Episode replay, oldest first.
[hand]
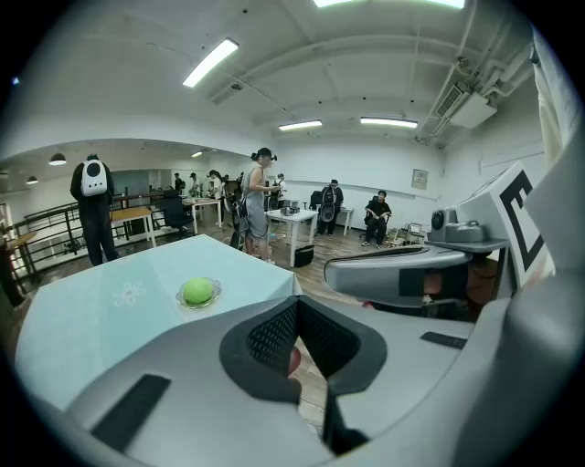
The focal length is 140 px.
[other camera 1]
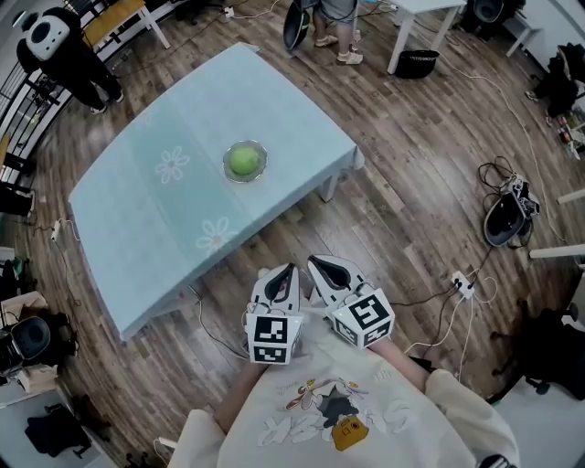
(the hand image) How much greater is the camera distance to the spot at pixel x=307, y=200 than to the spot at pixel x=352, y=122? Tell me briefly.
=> Close to 6.1 feet.
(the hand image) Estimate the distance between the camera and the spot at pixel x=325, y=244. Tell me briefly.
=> Approximately 9.7 feet.
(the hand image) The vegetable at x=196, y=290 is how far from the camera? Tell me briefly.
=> Depth: 1.3 feet.
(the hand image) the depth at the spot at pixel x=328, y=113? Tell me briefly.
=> 9.4 feet or so.
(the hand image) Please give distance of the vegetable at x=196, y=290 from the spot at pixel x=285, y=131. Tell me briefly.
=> That's roughly 17.7 feet.
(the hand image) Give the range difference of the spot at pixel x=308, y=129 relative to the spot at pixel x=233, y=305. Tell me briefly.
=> 11.4 feet farther.
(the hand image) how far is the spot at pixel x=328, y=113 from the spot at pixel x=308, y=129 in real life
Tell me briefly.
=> 3.7 feet or so.
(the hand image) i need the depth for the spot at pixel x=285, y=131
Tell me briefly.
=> 13.9 feet from the camera.
